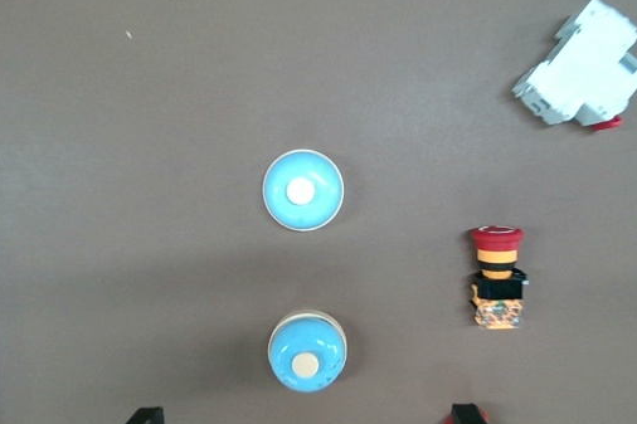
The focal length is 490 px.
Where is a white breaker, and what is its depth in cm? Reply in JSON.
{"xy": [580, 66], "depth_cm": 33.9}
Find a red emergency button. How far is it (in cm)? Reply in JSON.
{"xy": [495, 276], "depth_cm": 36.7}
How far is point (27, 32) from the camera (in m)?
0.383
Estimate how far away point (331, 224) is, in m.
0.395
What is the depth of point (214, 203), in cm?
39.5
